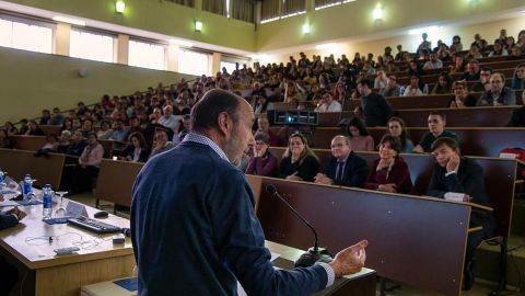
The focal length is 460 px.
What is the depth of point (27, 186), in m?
3.14
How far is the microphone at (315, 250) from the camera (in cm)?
145.5
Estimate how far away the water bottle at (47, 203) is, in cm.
266.2
